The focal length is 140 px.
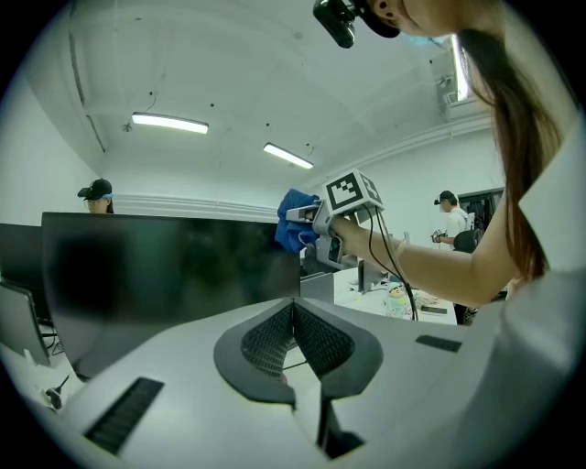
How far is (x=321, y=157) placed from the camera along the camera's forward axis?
330.9cm

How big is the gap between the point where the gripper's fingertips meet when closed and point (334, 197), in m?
0.170

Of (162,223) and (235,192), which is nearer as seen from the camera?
(162,223)

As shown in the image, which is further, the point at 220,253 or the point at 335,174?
the point at 335,174

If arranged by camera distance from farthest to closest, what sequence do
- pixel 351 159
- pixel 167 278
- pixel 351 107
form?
pixel 351 159
pixel 351 107
pixel 167 278

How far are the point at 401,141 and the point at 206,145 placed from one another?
13.000 ft

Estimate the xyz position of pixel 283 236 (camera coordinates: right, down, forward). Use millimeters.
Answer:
(-19, 13, 331)

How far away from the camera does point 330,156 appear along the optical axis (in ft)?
10.720

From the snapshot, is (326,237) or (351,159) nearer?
(326,237)

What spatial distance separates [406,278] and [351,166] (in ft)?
10.958

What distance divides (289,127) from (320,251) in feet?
9.918

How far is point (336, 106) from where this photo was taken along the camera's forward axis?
6.225ft

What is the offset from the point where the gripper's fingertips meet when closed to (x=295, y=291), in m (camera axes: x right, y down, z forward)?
(0.002, 0.111, 0.246)

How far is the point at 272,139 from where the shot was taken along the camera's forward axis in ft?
8.830

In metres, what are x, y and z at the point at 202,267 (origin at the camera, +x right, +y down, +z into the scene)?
(-0.165, 0.067, 0.229)

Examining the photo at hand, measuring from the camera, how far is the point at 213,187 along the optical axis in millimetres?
2854

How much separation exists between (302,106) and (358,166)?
1.738m

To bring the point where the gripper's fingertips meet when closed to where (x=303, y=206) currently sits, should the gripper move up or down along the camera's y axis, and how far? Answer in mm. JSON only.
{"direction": "up", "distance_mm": 111}

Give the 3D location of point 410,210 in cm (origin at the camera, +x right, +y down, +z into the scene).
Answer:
(228.5, -40.3, 216.1)

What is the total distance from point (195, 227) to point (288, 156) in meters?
2.645

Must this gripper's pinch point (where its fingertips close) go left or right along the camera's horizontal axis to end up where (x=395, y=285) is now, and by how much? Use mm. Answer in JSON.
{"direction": "right", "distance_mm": 410}

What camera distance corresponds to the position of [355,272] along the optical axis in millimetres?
1519

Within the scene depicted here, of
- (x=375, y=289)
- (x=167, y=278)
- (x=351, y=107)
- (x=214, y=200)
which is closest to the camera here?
(x=167, y=278)

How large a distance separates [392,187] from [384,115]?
57.06 inches

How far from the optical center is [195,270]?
8.64 inches

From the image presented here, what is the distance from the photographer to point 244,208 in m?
3.104

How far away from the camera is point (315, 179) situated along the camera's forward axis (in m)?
3.726
